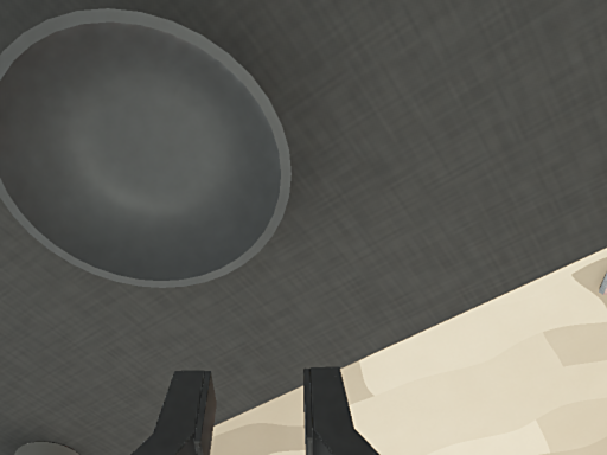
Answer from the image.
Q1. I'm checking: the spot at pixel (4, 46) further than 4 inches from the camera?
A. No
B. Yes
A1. B.

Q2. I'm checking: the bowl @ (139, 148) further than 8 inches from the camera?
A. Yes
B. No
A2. B.

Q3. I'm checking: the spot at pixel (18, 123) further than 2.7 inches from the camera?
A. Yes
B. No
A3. A.

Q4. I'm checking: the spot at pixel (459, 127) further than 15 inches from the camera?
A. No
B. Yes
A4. A.

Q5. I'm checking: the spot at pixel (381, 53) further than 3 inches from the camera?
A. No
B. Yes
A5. B.

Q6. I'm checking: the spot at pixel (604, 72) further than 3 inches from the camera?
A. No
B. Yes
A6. B.

